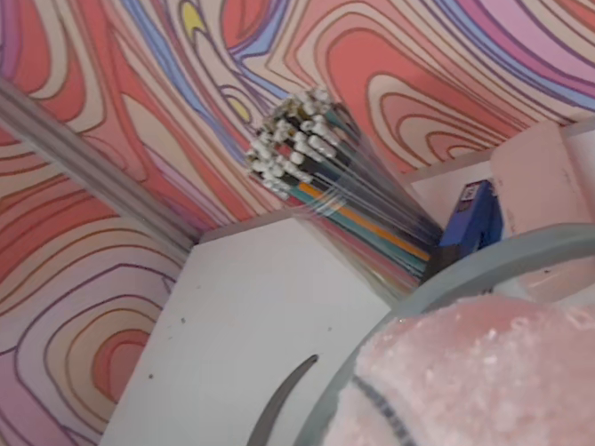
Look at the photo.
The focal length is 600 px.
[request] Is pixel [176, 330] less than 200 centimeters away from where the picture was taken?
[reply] yes
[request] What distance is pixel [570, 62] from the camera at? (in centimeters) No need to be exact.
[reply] 50 centimeters
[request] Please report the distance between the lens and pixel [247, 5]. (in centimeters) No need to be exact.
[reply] 63 centimeters
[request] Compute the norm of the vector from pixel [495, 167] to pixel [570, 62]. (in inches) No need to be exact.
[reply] 4 inches
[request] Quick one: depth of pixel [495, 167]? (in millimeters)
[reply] 516 millimeters
